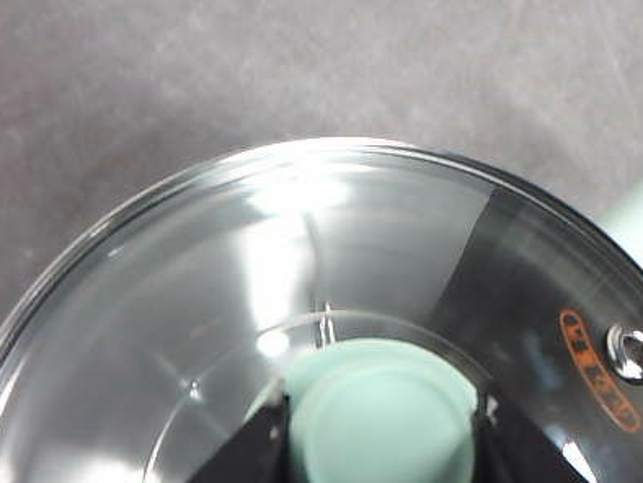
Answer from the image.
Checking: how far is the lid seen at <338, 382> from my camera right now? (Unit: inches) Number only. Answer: 4.4
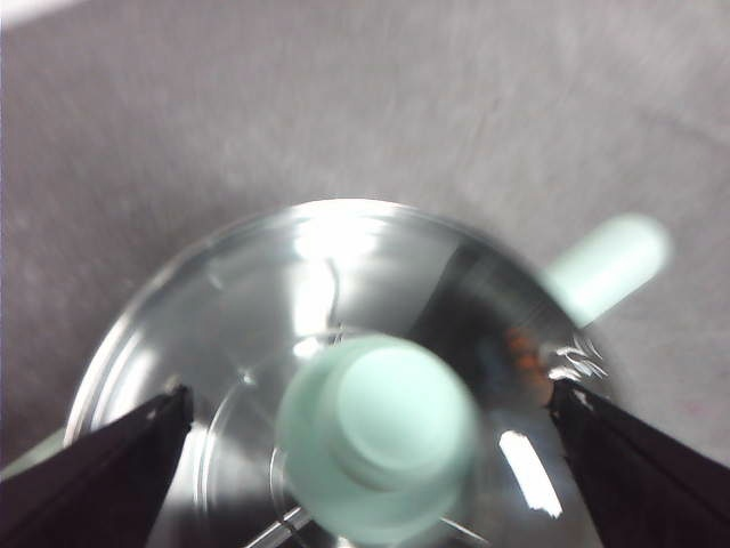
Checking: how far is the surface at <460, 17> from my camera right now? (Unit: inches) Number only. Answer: 18.1
